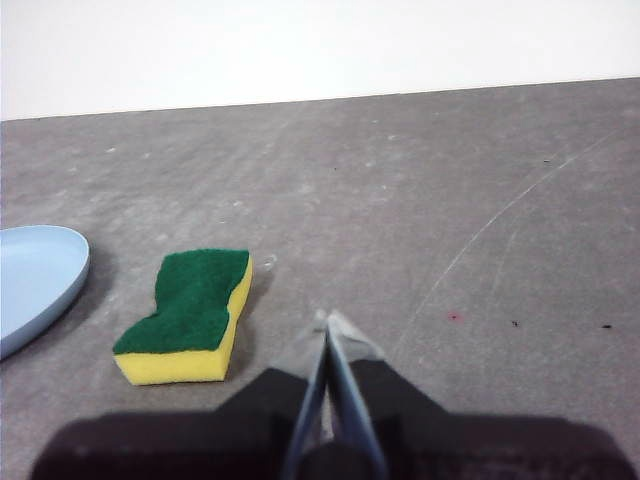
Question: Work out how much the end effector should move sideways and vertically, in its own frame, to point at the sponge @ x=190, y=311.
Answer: left: 9 cm, down: 8 cm

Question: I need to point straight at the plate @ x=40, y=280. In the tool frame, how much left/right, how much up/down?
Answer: left: 25 cm, down: 11 cm

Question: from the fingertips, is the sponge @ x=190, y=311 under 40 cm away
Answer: yes

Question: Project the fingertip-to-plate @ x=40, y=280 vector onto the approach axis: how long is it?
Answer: about 24 cm

